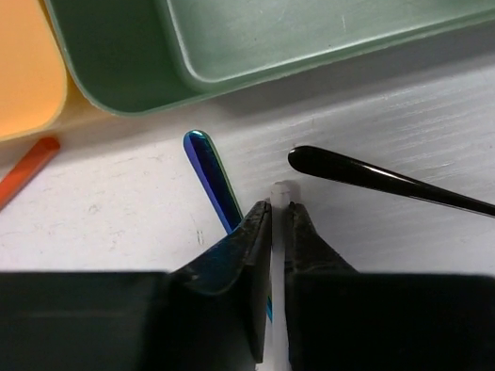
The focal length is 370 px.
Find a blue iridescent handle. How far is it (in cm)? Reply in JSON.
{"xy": [212, 175], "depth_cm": 15.1}
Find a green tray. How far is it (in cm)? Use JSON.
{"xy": [329, 17], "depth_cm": 13.1}
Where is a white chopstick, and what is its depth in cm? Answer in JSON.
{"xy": [283, 191], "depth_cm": 14.9}
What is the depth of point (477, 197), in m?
0.141
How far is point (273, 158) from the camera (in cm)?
14.7
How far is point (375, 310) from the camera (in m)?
0.032
